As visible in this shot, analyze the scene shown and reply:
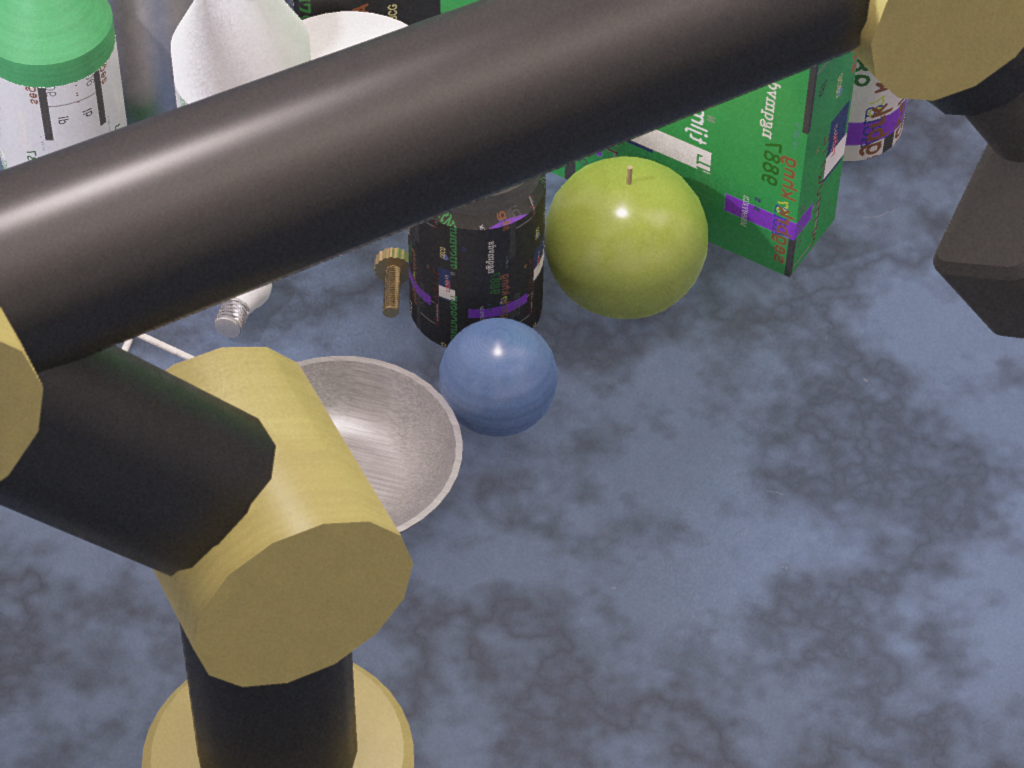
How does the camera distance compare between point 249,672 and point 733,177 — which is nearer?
point 249,672

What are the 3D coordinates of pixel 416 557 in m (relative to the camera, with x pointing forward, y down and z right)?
(1.195, 0.077, -0.043)

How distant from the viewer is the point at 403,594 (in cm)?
96.7

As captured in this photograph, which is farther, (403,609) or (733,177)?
(733,177)

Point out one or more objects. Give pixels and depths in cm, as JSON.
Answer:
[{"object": "bolt", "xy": [393, 276], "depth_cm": 129.3}]

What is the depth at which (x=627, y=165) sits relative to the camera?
4.142 ft

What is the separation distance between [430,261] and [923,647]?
28.5 centimetres

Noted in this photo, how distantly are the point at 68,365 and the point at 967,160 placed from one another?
2.133ft

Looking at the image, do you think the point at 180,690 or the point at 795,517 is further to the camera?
the point at 795,517

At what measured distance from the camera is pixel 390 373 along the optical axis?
1.237 metres

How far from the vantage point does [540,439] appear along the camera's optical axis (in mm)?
1242

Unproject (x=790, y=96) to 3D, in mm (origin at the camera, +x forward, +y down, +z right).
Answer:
(1231, -132, 128)

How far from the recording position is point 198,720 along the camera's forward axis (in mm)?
1038

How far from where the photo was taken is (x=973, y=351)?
1282 mm

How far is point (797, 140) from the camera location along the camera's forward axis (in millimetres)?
1247

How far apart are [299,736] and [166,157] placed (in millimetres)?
277

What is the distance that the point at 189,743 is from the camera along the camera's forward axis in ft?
3.564

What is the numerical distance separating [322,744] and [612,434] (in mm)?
267
